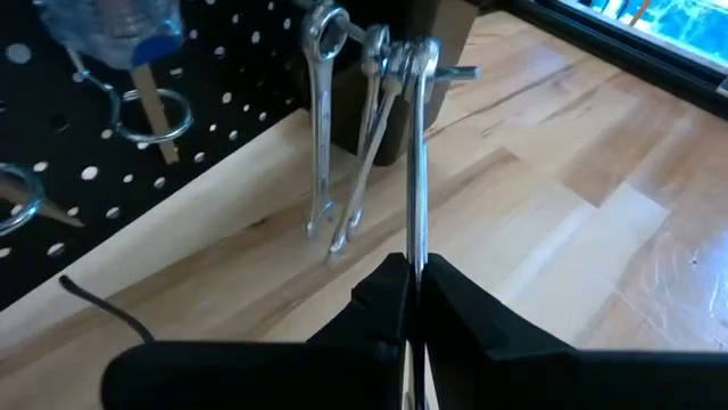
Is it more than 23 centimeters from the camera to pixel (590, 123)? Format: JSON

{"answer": true}

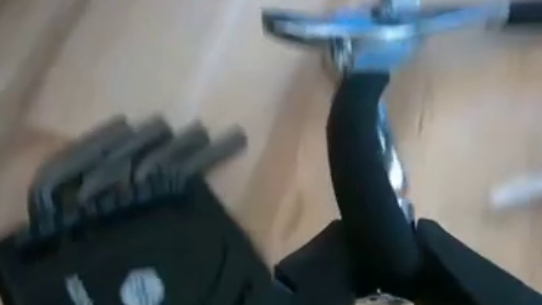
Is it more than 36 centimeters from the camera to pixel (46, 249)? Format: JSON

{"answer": false}

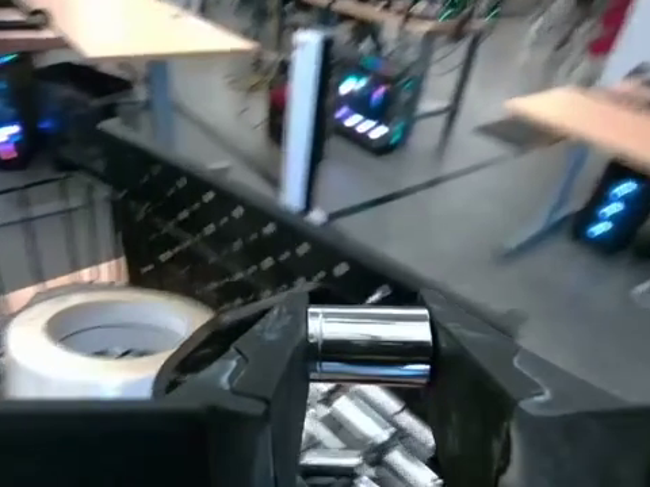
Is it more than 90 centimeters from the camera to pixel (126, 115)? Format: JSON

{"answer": true}

